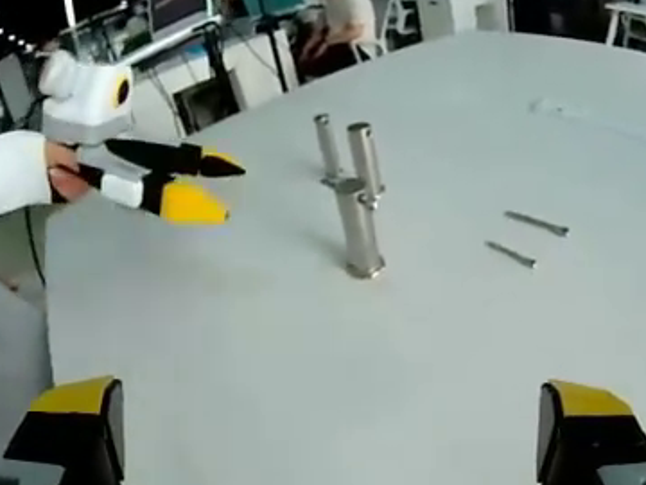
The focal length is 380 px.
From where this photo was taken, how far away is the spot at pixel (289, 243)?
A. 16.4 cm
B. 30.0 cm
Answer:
B
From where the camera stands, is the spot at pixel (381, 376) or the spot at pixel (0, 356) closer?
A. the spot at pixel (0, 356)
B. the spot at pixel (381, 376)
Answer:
B
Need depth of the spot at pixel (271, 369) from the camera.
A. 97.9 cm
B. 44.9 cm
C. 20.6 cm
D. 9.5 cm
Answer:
C
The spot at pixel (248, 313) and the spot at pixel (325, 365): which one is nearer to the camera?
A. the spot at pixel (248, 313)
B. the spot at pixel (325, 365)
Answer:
B
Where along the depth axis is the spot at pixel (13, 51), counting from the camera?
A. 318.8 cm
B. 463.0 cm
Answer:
A
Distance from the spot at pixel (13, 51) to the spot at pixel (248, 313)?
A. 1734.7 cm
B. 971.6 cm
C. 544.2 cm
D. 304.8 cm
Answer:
C
